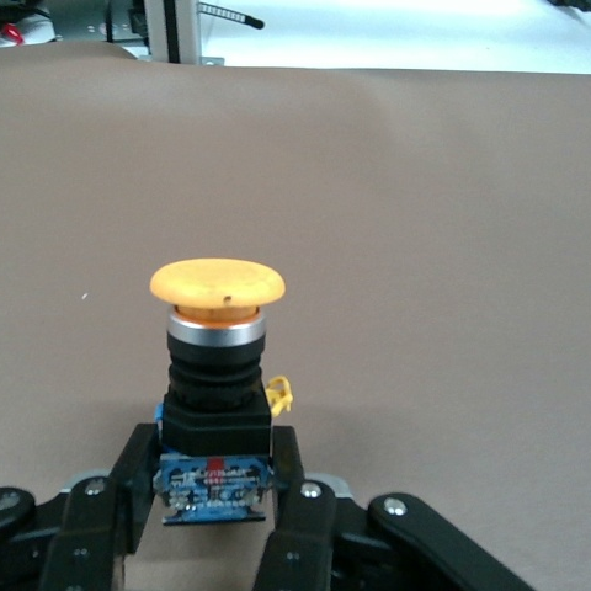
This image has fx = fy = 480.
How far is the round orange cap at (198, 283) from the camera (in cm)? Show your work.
Actual span: about 3.8 cm
Edges: (149, 283), (285, 285)
Apparent span = sqrt((285 - 149)^2 + (285 - 283)^2) = 136 px
Distance = focal length * actual span / apparent span = 480 * 3.8 / 136 = 13.4 cm
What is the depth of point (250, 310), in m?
0.134
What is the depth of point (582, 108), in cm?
38.0
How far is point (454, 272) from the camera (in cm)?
25.5
